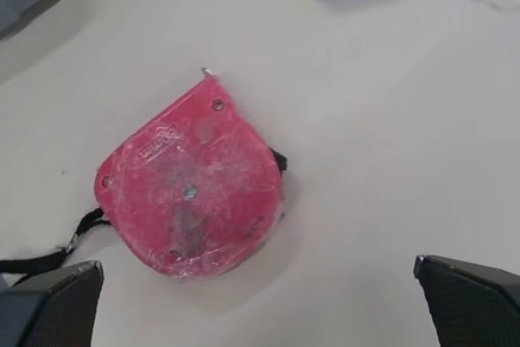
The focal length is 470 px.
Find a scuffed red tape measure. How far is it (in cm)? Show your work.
Location: (190, 191)
Endpoints: (127, 244), (262, 139)
Apparent size = sqrt((262 - 127)^2 + (244 - 139)^2) = 171 px
Actual size: about 5.7 cm
Depth = focal length * actual size / apparent size = 470 * 5.7 / 171 = 15.7 cm
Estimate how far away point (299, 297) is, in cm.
16.0
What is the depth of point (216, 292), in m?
0.17
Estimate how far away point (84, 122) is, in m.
0.18
